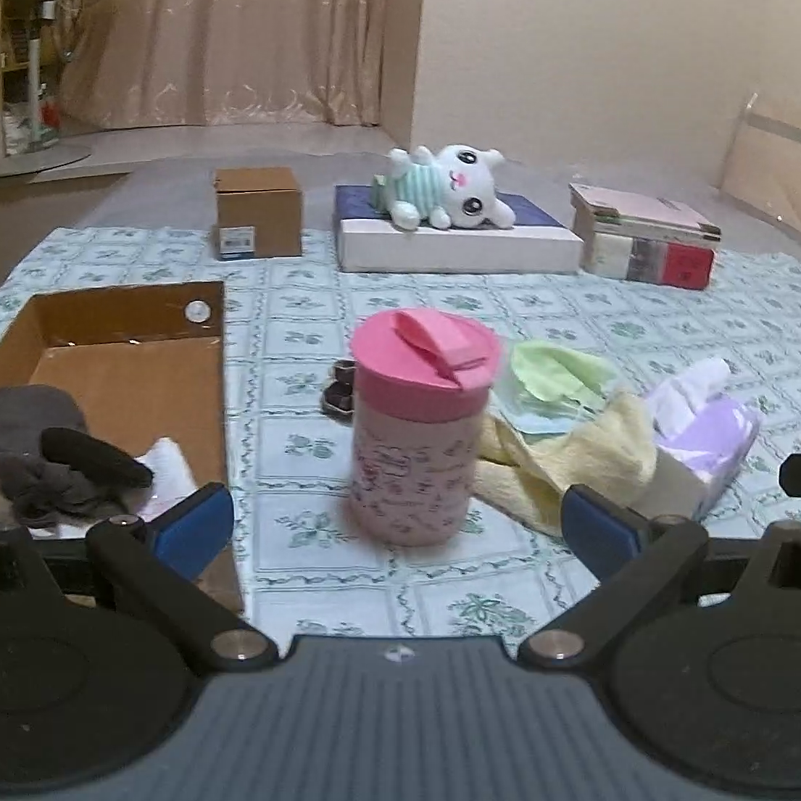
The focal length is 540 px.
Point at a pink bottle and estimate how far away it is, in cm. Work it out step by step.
Location: (426, 365)
Endpoints: (354, 426), (480, 427)
Apparent size = sqrt((480 - 354)**2 + (427 - 426)**2) = 126 px
Physical size ~ 7.6 cm
Depth = focal length * physical size / apparent size = 540 * 7.6 / 126 = 32.6 cm
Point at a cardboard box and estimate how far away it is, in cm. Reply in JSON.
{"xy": [257, 201], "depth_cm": 71.5}
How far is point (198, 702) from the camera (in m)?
0.05
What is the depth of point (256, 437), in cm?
42.8
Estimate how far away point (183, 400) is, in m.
0.46
